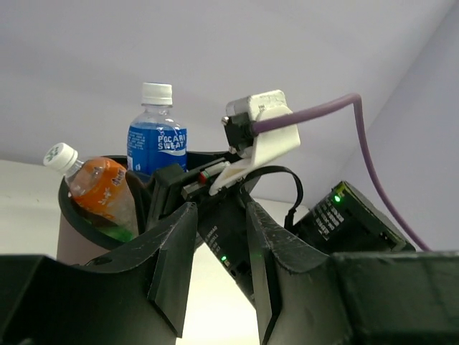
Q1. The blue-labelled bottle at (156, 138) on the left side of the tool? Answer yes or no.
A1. Yes

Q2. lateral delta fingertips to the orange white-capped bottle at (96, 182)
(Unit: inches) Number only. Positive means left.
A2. +5

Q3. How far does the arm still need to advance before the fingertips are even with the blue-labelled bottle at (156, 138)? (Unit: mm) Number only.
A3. 114

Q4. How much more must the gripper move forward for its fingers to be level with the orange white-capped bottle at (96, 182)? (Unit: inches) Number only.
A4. 4

